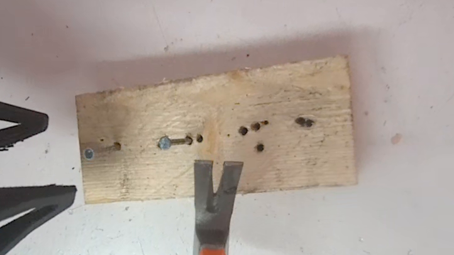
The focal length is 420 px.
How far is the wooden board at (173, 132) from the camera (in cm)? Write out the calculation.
True size ≈ 20.0 cm
Edges: (78, 140), (352, 120)
Apparent size = √((352 - 78)² + (140 - 120)²) = 275 px
Distance = focal length · true size / apparent size = 420 · 20.0 / 275 = 30.5 cm
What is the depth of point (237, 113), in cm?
29.1
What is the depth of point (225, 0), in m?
0.330
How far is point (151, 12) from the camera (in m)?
0.347
